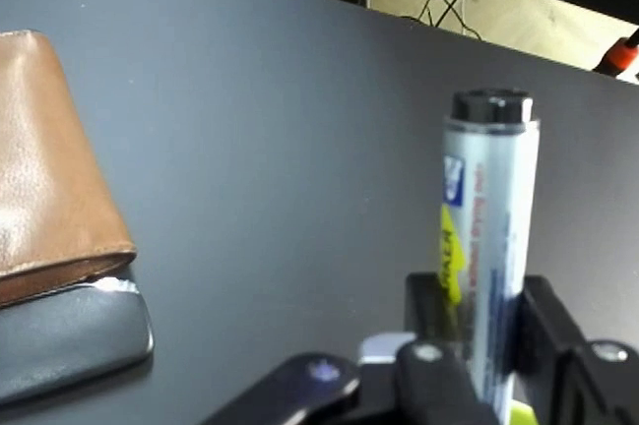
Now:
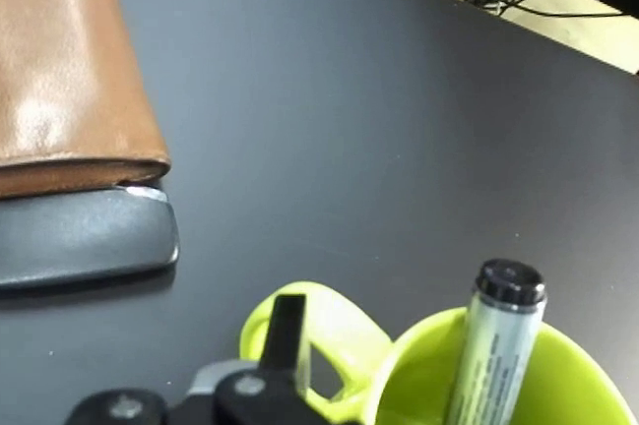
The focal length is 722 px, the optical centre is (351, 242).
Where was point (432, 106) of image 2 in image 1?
[396, 141]
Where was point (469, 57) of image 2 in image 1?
[428, 82]
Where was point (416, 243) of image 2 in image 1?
[392, 289]
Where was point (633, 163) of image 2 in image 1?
[604, 170]
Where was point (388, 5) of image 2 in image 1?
[341, 39]
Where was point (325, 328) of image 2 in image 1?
out of view
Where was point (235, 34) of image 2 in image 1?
[189, 96]
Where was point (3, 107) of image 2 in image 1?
out of view
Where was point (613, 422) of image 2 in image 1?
out of view
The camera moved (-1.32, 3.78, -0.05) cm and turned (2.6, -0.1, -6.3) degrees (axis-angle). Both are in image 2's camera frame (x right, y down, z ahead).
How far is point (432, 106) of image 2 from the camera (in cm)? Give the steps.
Same point in image 1: (396, 141)
Lens distortion: small
Corrected for the turn = (396, 141) rotated by (-2.6, 0.1, 6.3) degrees = (406, 180)
Shift in y = 180 − 106 = 74 px
Pixels from centre = 180 − 242 = -62 px
Depth = (focal length × move down − pixels from centre × move ahead) / shift = (722 × 3.78 − (-62) × (-0.05)) / 74 = (2729.16 − 3.1) / 74 = 2726.06 / 74 = 36.8 cm
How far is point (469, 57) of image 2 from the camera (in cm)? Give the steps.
Same point in image 1: (428, 82)
Lens distortion: small
Corrected for the turn = (428, 82) rotated by (-2.6, 0.1, 6.3) degrees = (444, 125)
Shift in y = 125 − 57 = 68 px
Pixels from centre = 125 − 242 = -117 px
Depth = (focal length × move down − pixels from centre × move ahead) / shift = (722 × 3.78 − (-117) × (-0.05)) / 68 = (2729.16 − 5.85) / 68 = 2723.31 / 68 = 40.0 cm
